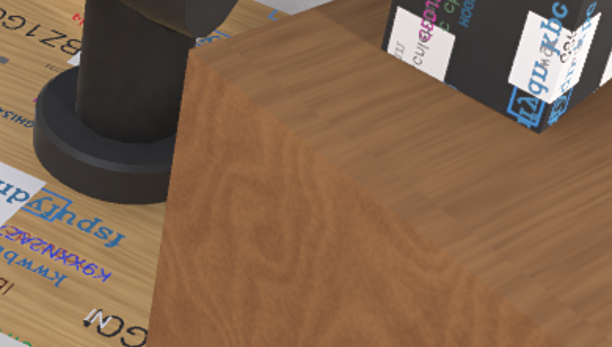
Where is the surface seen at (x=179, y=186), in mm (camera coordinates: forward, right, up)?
(628, -49, -5)

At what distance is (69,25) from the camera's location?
4.221 feet

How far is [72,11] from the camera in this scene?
1.303 m

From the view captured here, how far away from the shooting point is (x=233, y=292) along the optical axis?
2.049ft

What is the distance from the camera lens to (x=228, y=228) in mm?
613

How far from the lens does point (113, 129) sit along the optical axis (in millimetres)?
1116

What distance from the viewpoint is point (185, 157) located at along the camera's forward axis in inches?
24.37

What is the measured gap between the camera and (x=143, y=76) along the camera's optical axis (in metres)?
1.088

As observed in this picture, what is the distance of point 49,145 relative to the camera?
1.118 meters

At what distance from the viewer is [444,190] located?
555 millimetres
